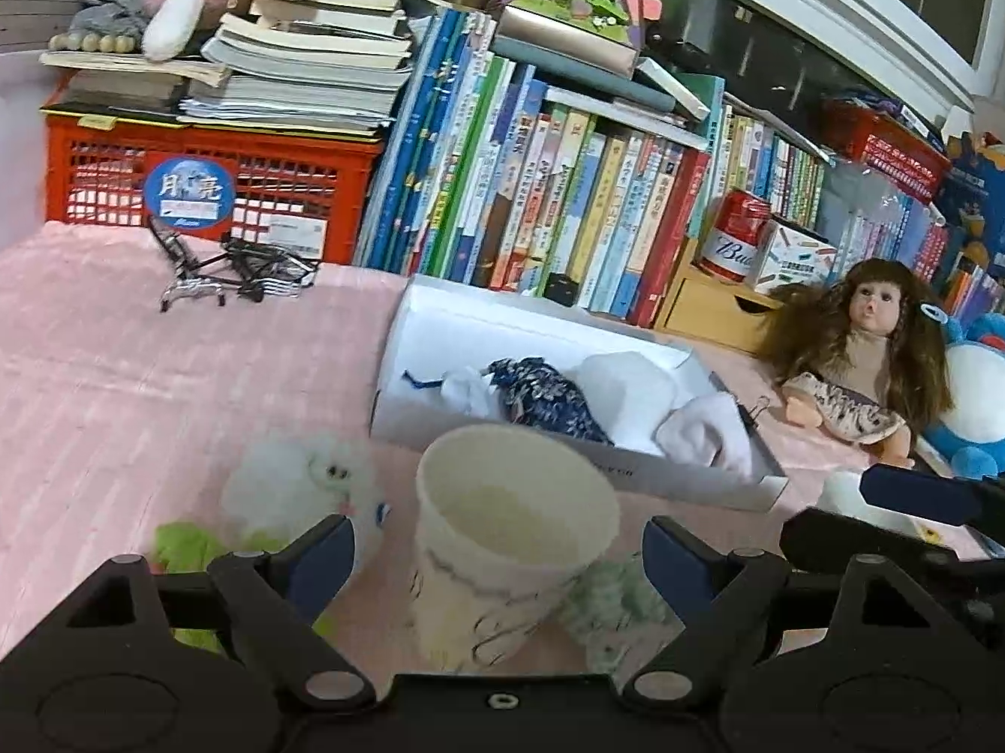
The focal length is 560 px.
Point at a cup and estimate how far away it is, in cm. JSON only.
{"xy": [516, 512], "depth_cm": 21.6}
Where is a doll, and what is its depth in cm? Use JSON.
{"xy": [853, 353], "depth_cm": 56.2}
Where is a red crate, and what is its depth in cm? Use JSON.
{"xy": [94, 170], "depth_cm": 44.6}
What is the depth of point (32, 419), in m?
0.245
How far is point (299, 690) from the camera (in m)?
0.057
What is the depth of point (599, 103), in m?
0.548
